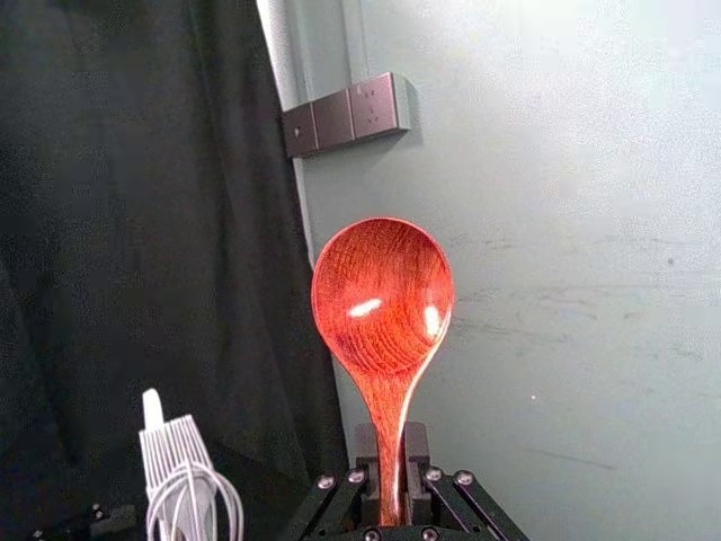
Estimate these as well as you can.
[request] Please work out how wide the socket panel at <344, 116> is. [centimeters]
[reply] 8.9 cm
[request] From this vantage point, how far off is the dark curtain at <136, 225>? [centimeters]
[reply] 76.5 cm
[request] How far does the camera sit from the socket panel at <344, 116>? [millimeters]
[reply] 748 mm
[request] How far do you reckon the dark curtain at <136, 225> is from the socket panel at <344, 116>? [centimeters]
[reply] 40.4 cm
